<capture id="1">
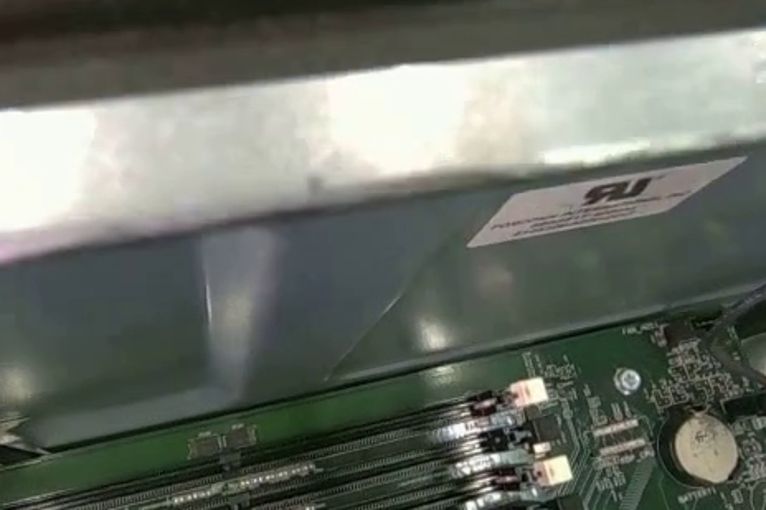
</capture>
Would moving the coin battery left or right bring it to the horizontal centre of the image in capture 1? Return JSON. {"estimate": "left"}
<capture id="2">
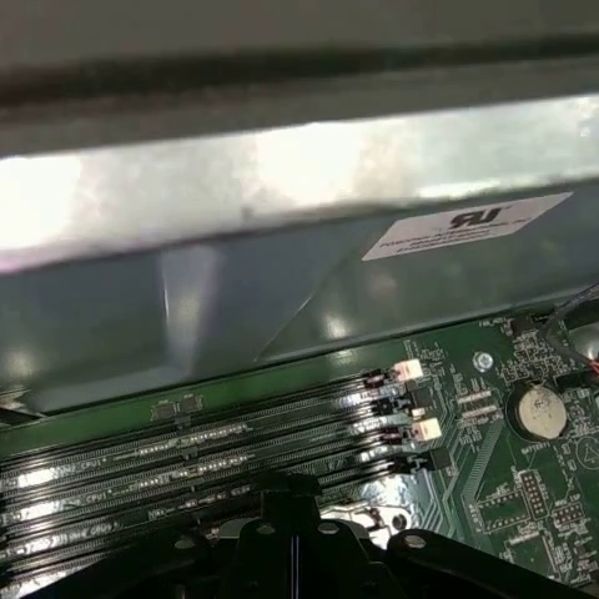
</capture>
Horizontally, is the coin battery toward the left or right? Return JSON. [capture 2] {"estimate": "right"}
